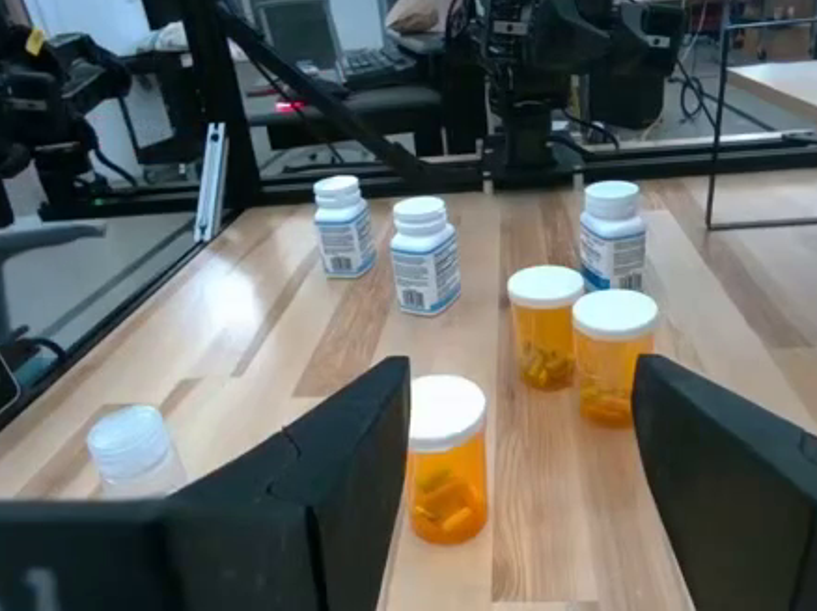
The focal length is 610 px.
### is the orange bottle seen at column 444, row 459 left of the jaws
Yes or no?
Yes.

### To point my fingers straight at the orange bottle seen at column 444, row 459, up or down in my image?
Down.

### how far in front of the tool tip is the orange bottle seen at column 444, row 459, along the approach
11.6 cm.

